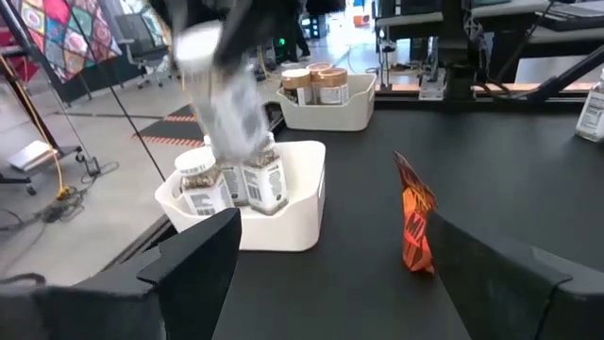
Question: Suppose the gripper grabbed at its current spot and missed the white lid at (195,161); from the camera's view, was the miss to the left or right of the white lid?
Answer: right

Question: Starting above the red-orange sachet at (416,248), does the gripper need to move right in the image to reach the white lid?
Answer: no

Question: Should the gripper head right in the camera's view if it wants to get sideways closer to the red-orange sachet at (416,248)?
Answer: yes

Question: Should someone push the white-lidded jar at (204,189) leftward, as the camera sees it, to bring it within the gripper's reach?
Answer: no

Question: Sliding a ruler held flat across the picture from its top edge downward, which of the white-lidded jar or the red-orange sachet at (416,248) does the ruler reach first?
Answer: the white-lidded jar

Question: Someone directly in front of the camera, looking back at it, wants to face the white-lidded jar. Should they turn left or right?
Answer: right

